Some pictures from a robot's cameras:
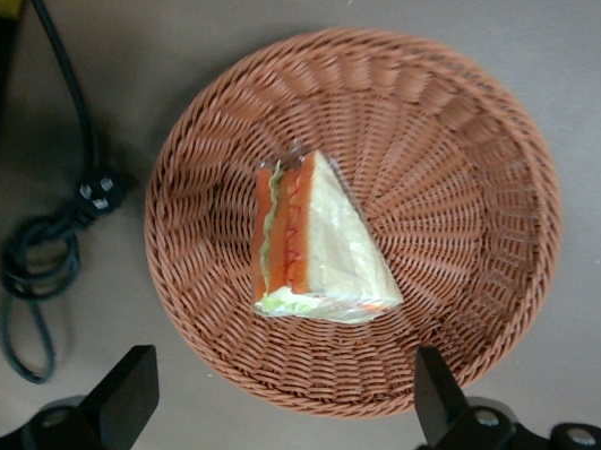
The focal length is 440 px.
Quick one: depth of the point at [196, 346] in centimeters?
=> 34.7
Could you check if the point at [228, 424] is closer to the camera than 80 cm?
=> yes
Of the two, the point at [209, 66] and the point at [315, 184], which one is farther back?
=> point at [209, 66]
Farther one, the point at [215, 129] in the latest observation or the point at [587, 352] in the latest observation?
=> point at [587, 352] in the latest observation
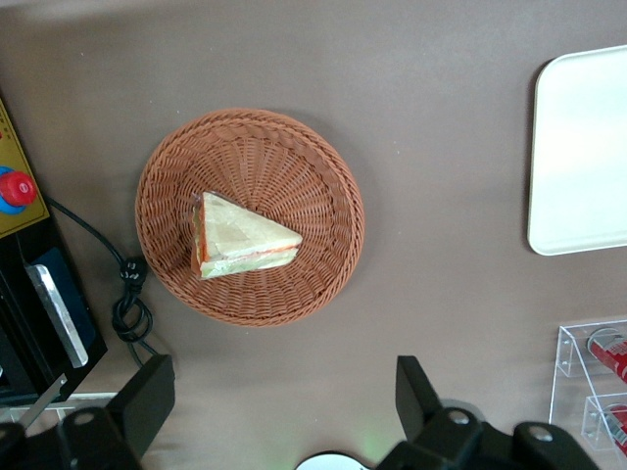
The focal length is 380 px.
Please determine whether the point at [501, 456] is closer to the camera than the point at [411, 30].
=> yes
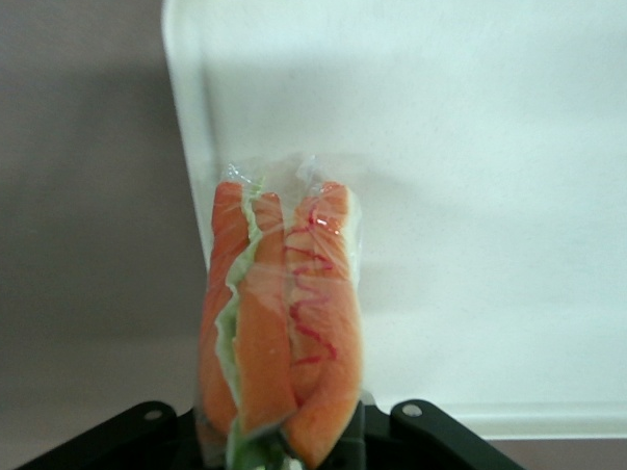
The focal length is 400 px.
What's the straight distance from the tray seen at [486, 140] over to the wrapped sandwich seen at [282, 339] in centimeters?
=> 13.5
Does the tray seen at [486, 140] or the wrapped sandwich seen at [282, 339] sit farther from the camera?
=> tray
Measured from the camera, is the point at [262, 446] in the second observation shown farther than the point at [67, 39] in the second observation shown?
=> yes
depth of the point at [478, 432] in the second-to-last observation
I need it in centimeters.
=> 9.9
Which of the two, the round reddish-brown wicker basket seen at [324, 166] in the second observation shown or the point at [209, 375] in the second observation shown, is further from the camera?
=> point at [209, 375] in the second observation shown
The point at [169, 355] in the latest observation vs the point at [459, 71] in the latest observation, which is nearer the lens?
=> point at [459, 71] in the latest observation
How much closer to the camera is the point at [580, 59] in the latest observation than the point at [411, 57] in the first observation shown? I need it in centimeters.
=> 9.6
